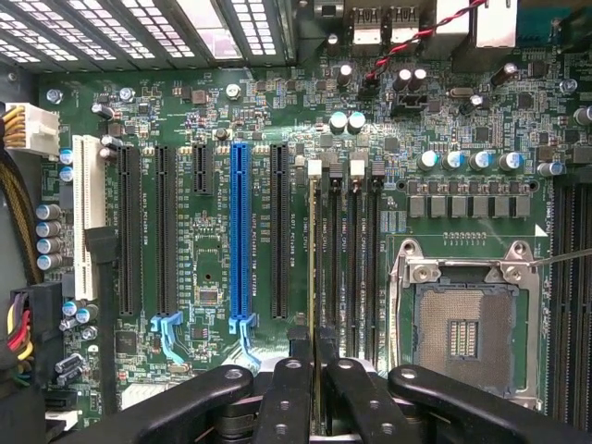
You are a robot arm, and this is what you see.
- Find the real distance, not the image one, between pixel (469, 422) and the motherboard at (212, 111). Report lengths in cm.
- Around 17.7 cm.
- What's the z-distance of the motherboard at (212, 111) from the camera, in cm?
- 19.5 cm.
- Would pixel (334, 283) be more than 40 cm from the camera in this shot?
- No
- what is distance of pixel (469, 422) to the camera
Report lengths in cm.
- I'd say 8.4 cm.
